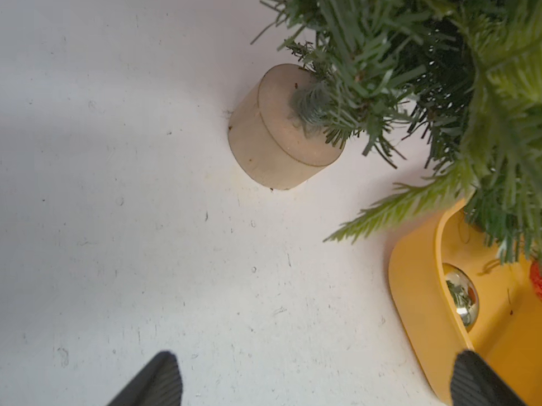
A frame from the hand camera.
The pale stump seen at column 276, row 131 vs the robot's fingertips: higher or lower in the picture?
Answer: higher
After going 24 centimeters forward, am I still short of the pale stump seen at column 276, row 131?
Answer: no
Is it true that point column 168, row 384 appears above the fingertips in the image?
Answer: no
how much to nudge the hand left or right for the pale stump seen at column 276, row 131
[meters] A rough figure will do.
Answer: 0.01 left
